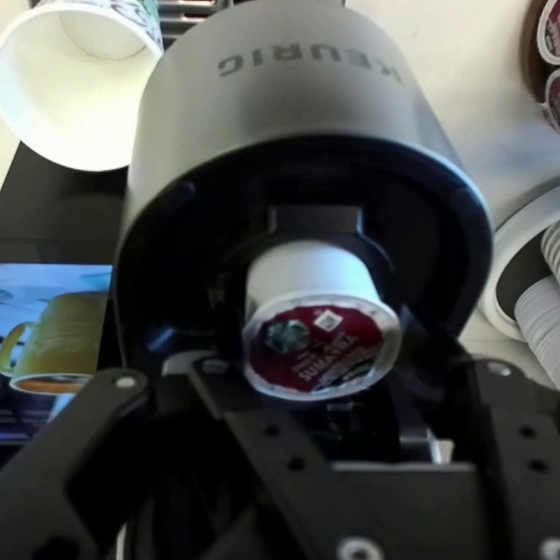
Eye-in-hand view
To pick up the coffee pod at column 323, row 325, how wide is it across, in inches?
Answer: 1.5in
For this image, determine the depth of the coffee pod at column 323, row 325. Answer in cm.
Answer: 14.7cm
